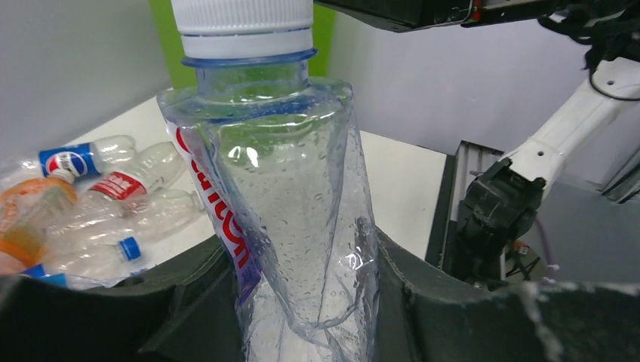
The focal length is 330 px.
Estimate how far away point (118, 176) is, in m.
0.504
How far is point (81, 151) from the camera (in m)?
0.537
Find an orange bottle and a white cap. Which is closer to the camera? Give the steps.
Orange bottle: pixel (41, 199), depth ~ 42.4 cm
White cap: pixel (232, 29), depth ~ 6.5 cm
Comparison: 6.5 < 42.4
Closer to the camera: white cap
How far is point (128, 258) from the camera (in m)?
0.426
